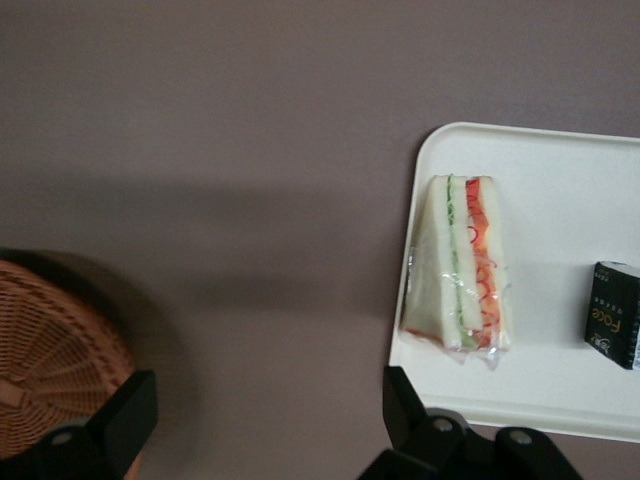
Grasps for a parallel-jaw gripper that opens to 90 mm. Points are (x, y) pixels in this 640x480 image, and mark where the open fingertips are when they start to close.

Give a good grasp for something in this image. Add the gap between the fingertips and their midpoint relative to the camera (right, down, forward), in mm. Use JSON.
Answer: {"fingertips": [[410, 254], [513, 267]], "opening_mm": 86, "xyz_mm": [116, 13, 322]}

